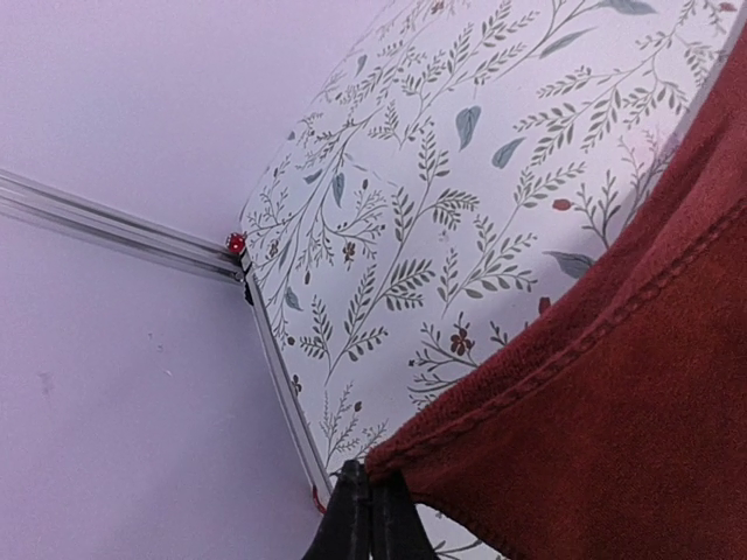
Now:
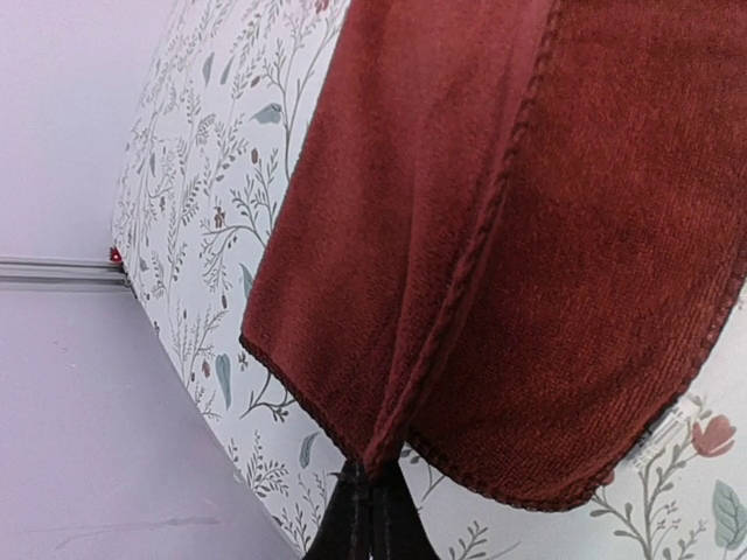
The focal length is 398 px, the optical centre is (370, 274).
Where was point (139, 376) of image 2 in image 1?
[240, 403]
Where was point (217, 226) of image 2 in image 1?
[452, 348]
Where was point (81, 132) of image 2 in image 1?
[240, 100]
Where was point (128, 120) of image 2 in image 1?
[298, 105]
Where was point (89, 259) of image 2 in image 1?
[200, 237]
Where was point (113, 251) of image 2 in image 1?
[235, 239]
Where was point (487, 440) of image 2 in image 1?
moved
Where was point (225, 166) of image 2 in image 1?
[485, 281]
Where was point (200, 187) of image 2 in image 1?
[429, 277]
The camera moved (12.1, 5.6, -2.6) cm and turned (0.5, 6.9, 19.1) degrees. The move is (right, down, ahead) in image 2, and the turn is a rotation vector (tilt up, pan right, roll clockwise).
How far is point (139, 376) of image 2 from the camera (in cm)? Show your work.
Match in image 1: (240, 403)
Lens distortion: too large to triangulate
Depth by eye ~ 34.7 cm
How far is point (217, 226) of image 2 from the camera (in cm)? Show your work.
Match in image 1: (452, 348)
Lens distortion: too large to triangulate
Depth by eye ~ 22.8 cm
